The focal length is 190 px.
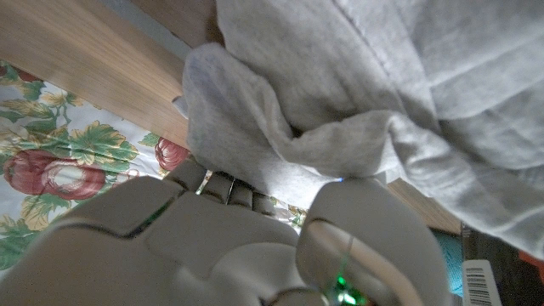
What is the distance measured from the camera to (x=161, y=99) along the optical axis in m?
0.209

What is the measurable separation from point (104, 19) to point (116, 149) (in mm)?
241

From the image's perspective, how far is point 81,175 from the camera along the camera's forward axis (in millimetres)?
278

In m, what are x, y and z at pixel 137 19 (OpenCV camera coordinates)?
(-0.081, -0.079, 0.116)

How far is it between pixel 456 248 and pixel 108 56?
566 millimetres

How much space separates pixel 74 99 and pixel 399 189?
0.477 meters

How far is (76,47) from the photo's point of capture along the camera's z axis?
0.538 feet

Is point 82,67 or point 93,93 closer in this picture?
point 82,67

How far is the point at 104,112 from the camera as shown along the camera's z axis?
11.85 inches

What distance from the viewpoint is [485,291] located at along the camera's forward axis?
0.154m

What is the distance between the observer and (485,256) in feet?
0.528

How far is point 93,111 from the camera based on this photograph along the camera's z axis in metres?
0.293

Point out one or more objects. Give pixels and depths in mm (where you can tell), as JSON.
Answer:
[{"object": "wooden table", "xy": [93, 51], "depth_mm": 162}, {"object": "grey shirt", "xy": [357, 93]}]

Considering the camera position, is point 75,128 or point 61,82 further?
point 75,128

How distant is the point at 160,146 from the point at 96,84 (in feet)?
0.468

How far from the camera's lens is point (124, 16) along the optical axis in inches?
4.63

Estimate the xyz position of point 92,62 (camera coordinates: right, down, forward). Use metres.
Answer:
(-0.168, -0.084, 0.180)
